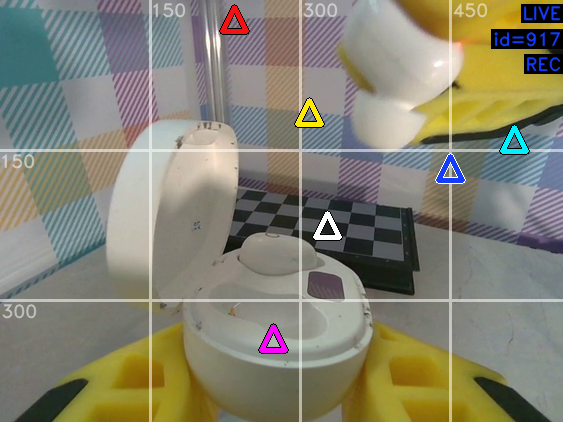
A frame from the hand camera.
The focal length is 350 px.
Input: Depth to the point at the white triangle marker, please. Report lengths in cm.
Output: 54.3
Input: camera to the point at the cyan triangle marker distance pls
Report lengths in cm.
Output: 57.4
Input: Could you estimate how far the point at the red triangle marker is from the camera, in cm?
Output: 71.3
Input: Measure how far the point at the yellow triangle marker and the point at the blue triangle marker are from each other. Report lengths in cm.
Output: 29.8
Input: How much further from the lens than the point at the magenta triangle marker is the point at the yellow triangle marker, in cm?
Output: 66.7
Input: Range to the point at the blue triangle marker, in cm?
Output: 63.9
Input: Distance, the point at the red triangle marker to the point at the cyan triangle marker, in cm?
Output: 57.8
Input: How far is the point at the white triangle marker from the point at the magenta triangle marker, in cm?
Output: 49.2
